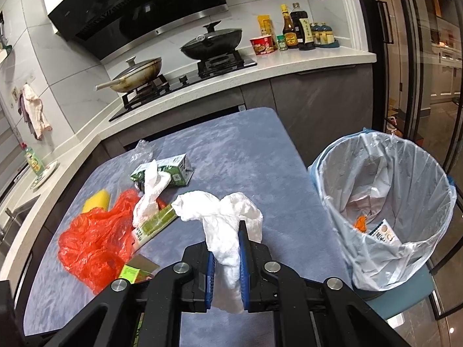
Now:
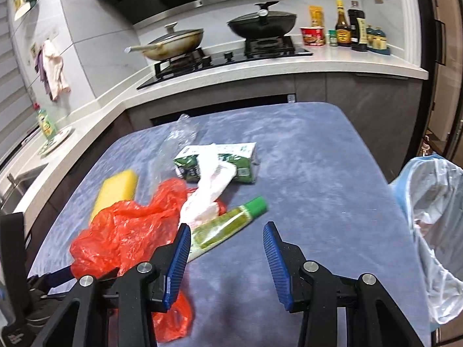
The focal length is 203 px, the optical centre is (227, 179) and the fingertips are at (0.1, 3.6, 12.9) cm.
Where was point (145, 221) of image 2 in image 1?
[109, 220]
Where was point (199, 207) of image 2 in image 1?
[144, 206]
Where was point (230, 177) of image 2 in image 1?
[165, 182]
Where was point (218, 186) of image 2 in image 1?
[157, 189]
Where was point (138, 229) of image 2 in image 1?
[104, 226]
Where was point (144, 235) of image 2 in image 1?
[108, 229]
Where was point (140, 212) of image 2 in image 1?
[105, 215]
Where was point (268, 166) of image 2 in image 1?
[200, 170]
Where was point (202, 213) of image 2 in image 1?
[145, 209]
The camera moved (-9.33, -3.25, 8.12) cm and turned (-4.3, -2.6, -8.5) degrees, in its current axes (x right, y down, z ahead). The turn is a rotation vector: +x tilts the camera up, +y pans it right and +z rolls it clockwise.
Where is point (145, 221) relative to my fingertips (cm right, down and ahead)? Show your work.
In image 1: (109, 220)
Lens distortion: noticeable, but triangulation still works here
Corrected for the turn = (109, 220) rotated by (4.3, 2.6, 8.5) degrees = (119, 187)
Parallax in y = 187 - 221 = -34 px
Pixels from centre = 187 - 179 = 8 px
Depth = (focal length * move down - pixels from centre * move ahead) / parallax = (203 * (-3.25) - 8 * 8.12) / (-34) = (-659.75 - 64.96) / (-34) = -724.71 / (-34) = 21.3 cm
Right of the camera: about -9.1 cm
Down from the camera: about 4.8 cm
Offset = (right, down, depth) - fingertips = (-9.1, 4.8, 21.3) - (0.1, 3.6, 12.9) = (-9.2, 1.2, 8.4) cm
Is that point where the fingertips would close? no
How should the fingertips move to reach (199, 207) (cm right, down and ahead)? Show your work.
In image 1: (144, 206)
Lens distortion: too large to triangulate
Estimated depth: about 24.4 cm
Right of the camera = (x - centre x) * depth / focal length = (199 - 227) * 24.4 / 203 = -3.4 cm
Down from the camera = (y - centre y) * depth / focal length = (207 - 179) * 24.4 / 203 = 3.4 cm
Offset = (right, down, depth) - fingertips = (-3.4, 3.4, 24.4) - (0.1, 3.6, 12.9) = (-3.5, -0.2, 11.5) cm
Is that point where the fingertips would close? no
